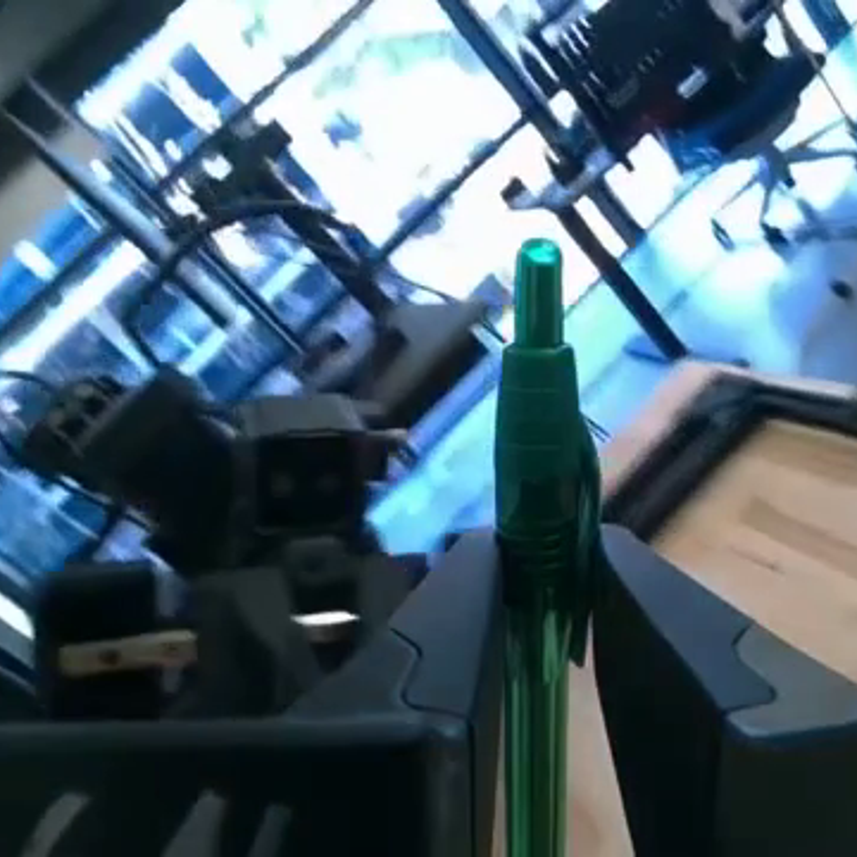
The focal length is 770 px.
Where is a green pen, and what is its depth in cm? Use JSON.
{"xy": [546, 451], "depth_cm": 9.8}
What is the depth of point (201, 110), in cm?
318.0
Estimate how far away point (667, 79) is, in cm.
214.9
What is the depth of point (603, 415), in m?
2.84
